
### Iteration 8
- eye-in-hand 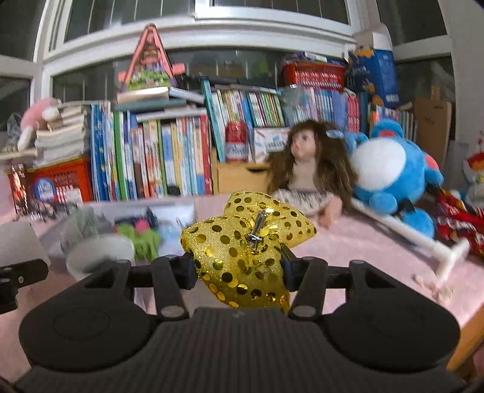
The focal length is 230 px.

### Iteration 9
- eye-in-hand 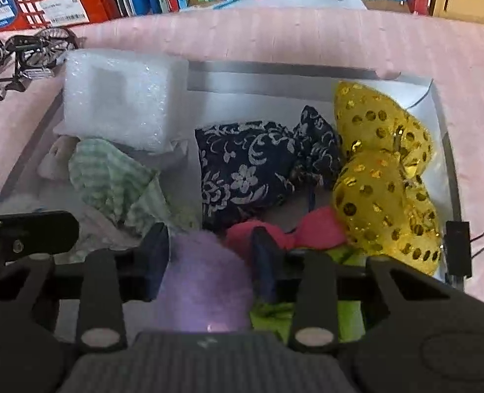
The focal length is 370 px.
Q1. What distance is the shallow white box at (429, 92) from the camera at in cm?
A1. 23.9 cm

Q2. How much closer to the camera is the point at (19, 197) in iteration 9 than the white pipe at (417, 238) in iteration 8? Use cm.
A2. 5.2 cm

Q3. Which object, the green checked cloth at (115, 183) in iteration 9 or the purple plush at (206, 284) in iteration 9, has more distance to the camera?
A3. The green checked cloth

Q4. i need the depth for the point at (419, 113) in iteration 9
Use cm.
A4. 24.8 cm

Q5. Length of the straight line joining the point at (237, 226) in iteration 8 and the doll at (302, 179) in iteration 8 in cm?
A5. 39.2 cm

